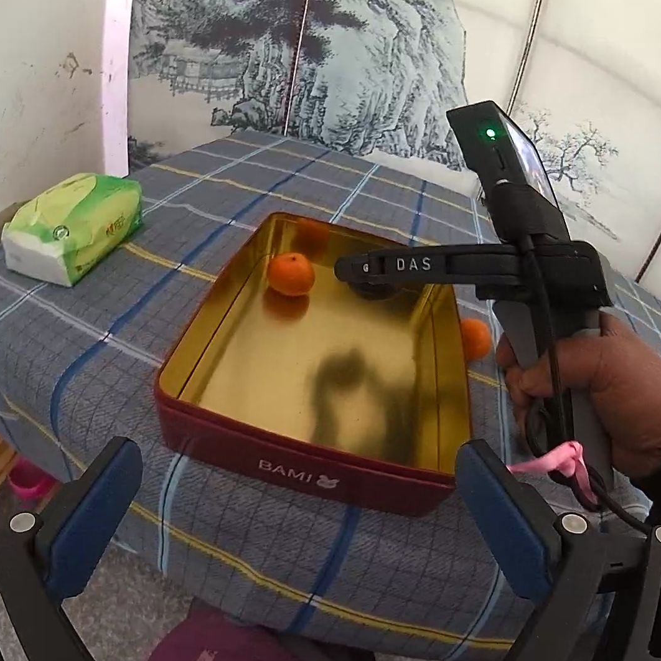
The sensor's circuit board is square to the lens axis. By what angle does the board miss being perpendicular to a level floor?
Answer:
~40°
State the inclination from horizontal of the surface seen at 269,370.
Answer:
~2°
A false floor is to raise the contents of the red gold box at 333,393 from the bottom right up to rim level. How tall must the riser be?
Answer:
~4.8 cm
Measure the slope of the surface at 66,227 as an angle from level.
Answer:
~34°
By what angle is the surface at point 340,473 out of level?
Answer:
~89°
